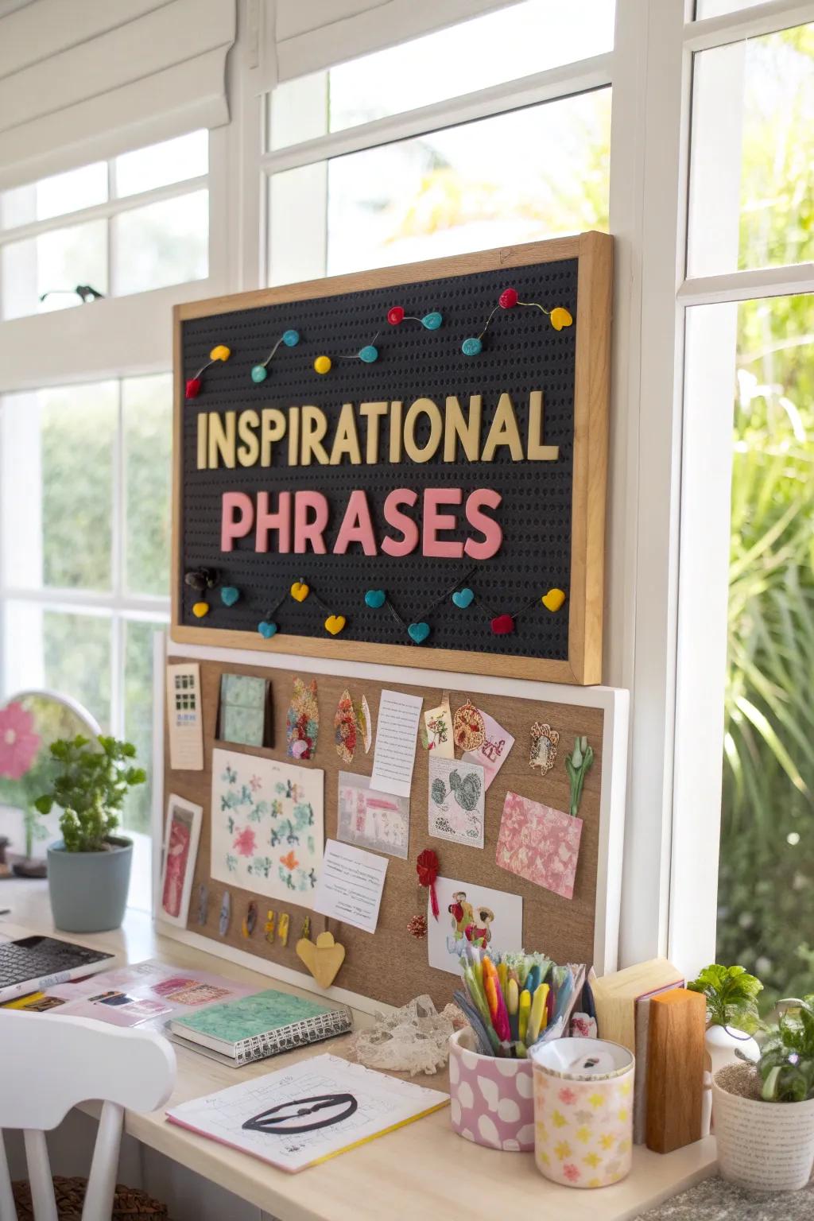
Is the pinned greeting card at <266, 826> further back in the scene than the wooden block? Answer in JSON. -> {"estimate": true}
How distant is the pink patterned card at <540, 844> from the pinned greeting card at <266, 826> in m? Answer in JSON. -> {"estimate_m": 0.42}
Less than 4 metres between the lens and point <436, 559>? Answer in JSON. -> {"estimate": true}
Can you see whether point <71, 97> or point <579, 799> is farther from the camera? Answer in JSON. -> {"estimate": "point <71, 97>"}
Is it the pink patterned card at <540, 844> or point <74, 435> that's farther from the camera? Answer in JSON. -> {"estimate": "point <74, 435>"}
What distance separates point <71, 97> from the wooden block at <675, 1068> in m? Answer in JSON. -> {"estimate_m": 1.54}
